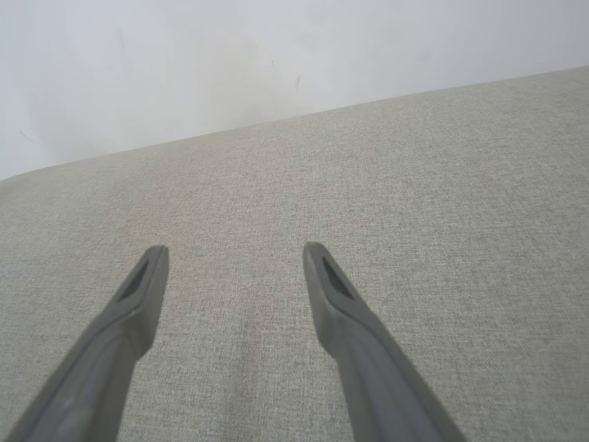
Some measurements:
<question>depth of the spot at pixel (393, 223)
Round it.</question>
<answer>~0.21 m</answer>
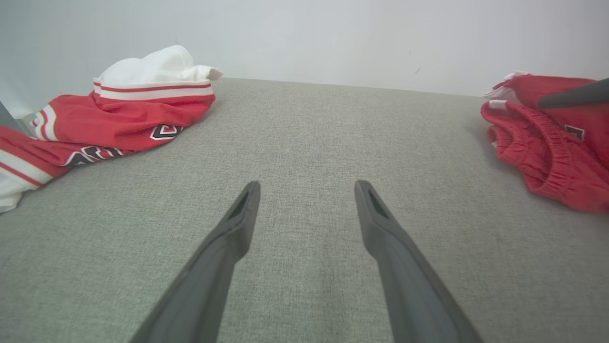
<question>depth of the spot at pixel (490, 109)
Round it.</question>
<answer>~0.27 m</answer>
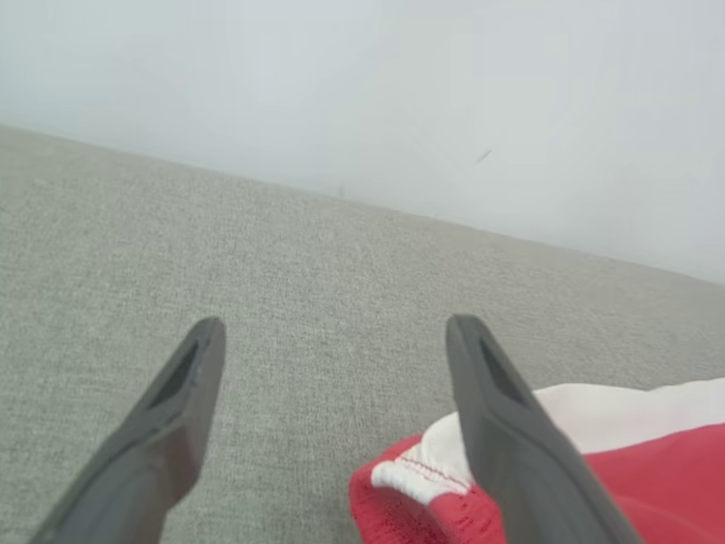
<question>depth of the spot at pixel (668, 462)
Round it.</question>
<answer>~0.24 m</answer>
